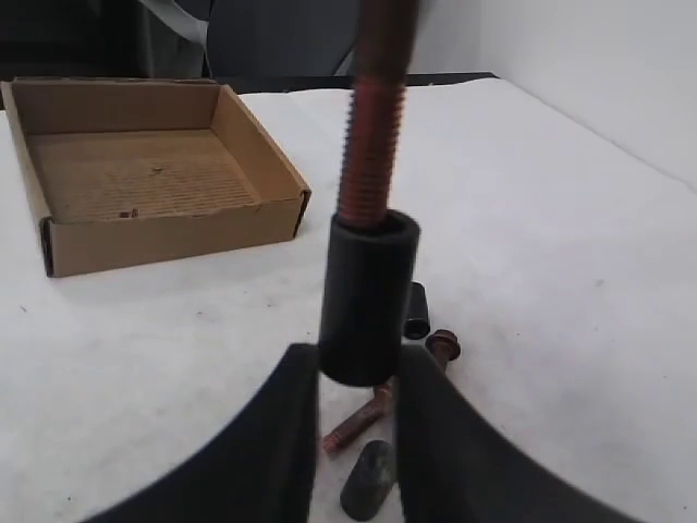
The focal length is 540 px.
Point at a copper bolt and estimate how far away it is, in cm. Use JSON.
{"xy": [376, 131], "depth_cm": 9.1}
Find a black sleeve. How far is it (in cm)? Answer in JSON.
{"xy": [368, 294], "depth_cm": 10.3}
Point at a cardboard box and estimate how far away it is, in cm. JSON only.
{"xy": [261, 165], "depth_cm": 39.0}
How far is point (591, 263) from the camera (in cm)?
43.8
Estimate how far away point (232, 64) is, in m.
1.06
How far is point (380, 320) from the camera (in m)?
0.11
